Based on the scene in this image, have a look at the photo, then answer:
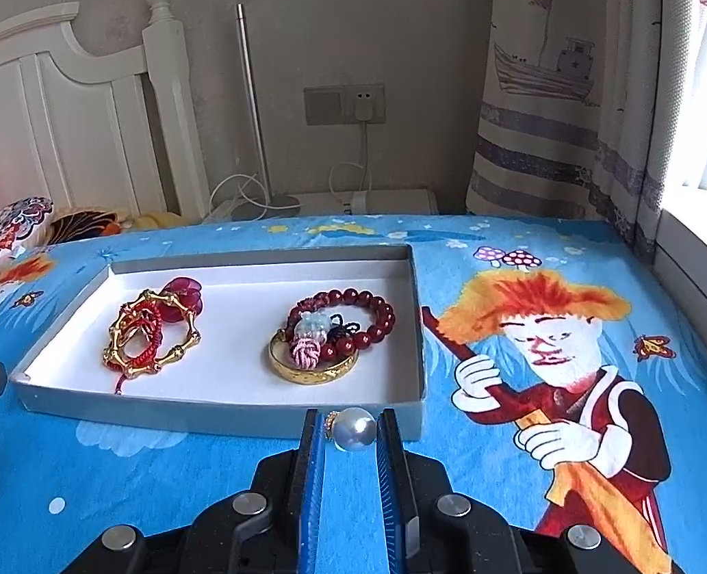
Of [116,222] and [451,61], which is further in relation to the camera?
[116,222]

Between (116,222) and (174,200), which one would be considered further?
(174,200)

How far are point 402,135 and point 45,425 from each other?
863 mm

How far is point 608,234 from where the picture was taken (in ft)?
1.371

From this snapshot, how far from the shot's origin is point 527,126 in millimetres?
558

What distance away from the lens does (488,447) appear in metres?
0.211

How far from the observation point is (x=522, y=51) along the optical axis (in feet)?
1.696

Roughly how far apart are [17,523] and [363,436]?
236 mm

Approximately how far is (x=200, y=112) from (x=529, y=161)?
0.738 meters

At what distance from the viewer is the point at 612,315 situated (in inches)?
11.65

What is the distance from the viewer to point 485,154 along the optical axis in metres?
0.650

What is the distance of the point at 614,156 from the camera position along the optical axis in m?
0.424

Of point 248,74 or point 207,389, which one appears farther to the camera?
point 248,74

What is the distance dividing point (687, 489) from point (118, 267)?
1.606ft

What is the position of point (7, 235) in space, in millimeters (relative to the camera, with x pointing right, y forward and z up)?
(-731, 671, 128)

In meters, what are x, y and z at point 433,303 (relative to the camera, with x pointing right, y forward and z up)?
(0.063, 0.326, -0.012)

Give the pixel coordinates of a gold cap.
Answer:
(330, 425)

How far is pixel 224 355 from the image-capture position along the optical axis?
0.943 feet
